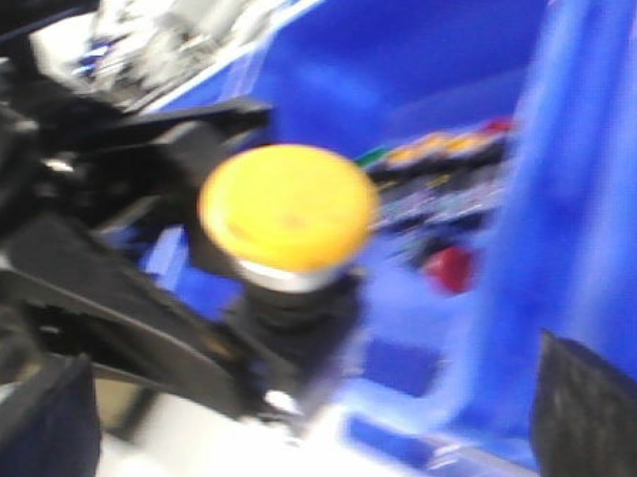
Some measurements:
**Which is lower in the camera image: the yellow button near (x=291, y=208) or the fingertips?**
The fingertips

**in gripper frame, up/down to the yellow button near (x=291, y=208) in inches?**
Up 0.6 inches

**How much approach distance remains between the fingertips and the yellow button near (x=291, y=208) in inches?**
2.0 inches

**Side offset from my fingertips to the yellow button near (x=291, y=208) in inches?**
Left 0.2 inches

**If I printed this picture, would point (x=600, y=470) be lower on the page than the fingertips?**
Yes

